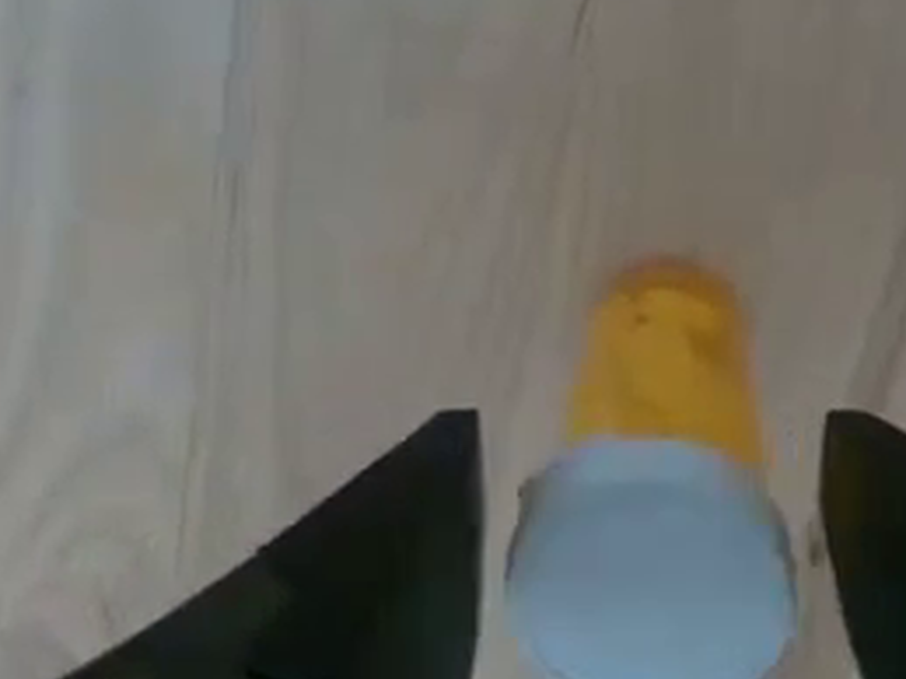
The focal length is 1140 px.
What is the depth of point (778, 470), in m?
0.163
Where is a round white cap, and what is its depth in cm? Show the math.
Position in the image: (652, 579)
Edges: (508, 577), (788, 577)
Size in the image = 788 − 508 = 280 px
Physical size ≈ 2.6 cm
Depth = focal length × physical size ÷ size in the image = 1140 × 2.6 ÷ 280 = 10.6 cm
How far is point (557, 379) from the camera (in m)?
0.162
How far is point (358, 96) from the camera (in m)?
0.151
